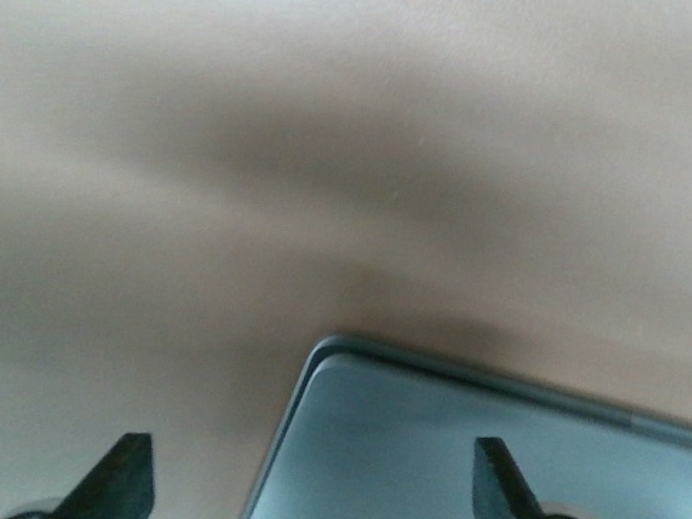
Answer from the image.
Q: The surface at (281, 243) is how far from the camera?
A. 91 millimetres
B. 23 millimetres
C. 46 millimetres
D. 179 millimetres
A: D
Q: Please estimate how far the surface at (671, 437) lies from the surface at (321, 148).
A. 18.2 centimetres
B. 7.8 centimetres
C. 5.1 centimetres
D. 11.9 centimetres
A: A
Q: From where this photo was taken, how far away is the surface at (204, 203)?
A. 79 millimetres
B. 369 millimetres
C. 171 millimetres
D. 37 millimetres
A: C
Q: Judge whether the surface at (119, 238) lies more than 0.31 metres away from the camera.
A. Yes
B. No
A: B
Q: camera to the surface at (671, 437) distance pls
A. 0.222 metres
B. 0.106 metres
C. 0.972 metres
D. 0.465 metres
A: A
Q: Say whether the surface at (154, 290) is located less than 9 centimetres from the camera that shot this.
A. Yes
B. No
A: B
